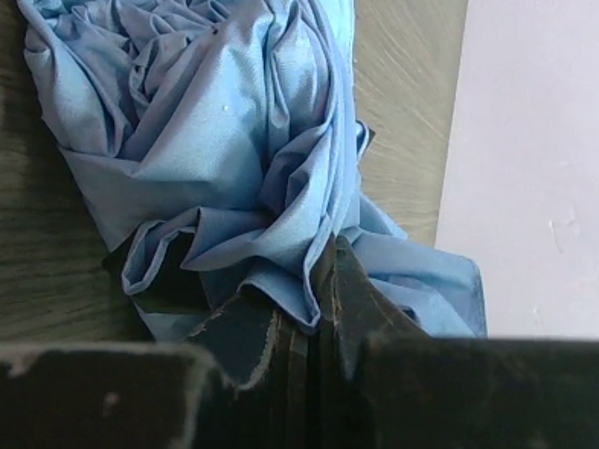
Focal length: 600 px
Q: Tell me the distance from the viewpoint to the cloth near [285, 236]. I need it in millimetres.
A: 104 millimeters
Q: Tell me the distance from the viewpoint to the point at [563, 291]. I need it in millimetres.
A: 686 millimeters
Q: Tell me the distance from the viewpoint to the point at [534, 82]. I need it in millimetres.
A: 695 millimeters
